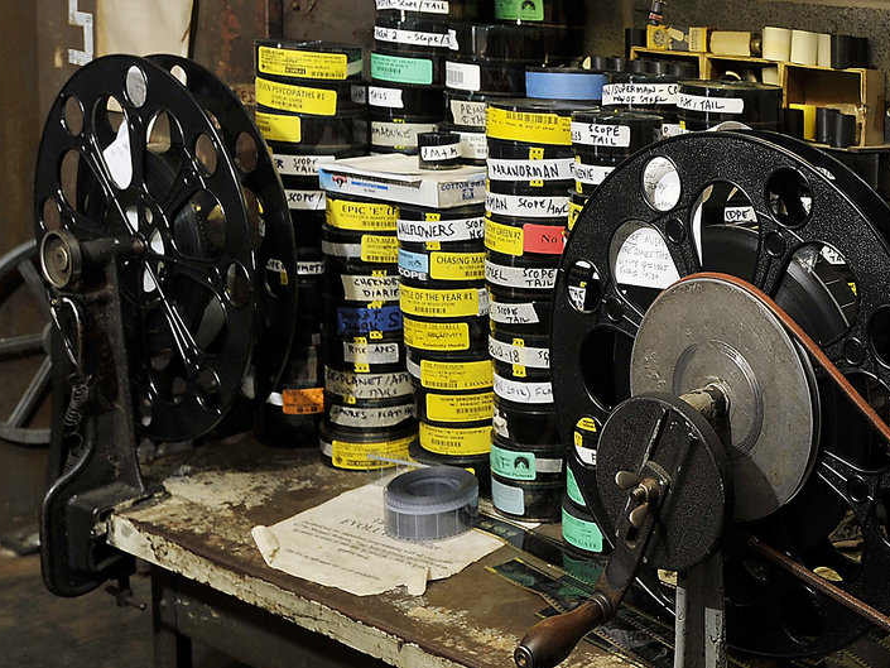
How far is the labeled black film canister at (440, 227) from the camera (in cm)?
189.8
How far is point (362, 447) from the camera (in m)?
2.064
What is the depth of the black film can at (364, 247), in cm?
201.0
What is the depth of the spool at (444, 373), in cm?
193.9
